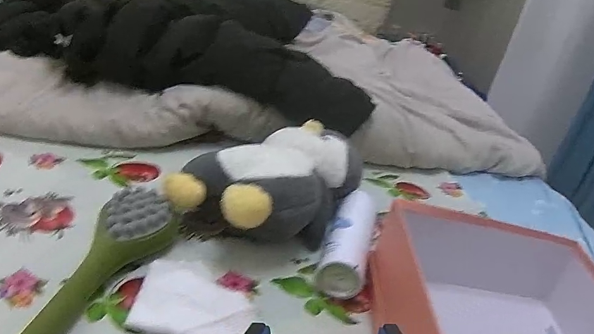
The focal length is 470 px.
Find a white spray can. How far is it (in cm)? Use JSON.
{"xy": [345, 249], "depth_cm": 58.4}
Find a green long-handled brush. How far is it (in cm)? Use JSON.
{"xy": [92, 271], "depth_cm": 46.2}
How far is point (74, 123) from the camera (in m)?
0.68
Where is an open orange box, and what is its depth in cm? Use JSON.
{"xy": [510, 271], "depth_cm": 66.0}
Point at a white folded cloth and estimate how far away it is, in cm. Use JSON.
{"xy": [193, 309], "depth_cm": 47.0}
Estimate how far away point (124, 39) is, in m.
0.72
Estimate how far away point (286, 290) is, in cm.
57.0
